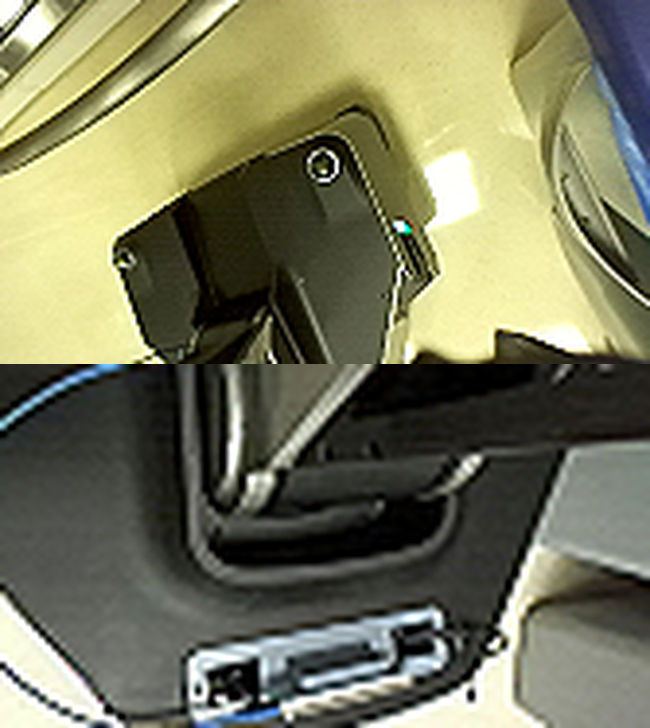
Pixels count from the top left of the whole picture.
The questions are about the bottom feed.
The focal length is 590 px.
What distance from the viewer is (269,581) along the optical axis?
40.3 cm

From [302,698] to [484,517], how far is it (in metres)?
0.234

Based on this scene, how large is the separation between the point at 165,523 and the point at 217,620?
0.081 m

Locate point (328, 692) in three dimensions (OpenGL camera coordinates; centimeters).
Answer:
(0.2, -10.8, -43.8)

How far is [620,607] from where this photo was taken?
1.037 meters

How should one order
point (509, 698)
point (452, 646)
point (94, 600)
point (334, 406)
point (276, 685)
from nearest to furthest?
1. point (334, 406)
2. point (94, 600)
3. point (276, 685)
4. point (452, 646)
5. point (509, 698)

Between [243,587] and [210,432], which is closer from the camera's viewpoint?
[210,432]

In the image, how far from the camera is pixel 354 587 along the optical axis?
474mm

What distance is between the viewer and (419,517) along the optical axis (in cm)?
49.9

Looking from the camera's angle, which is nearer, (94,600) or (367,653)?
(94,600)

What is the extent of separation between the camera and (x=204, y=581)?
0.404 m

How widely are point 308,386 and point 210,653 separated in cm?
20.2

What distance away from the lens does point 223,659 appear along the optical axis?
1.392 feet

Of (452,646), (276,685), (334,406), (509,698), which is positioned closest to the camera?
(334,406)

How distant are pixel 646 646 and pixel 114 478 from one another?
828mm

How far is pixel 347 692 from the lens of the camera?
44.8 cm

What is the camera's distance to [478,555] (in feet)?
1.768

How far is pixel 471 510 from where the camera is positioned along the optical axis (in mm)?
530

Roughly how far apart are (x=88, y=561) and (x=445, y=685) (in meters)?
0.326

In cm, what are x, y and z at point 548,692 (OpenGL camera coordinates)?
(37.6, -24.8, -104.2)

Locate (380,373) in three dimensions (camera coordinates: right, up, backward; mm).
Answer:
(29, 93, -322)

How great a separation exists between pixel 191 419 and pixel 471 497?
0.886ft

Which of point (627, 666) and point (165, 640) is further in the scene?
point (627, 666)
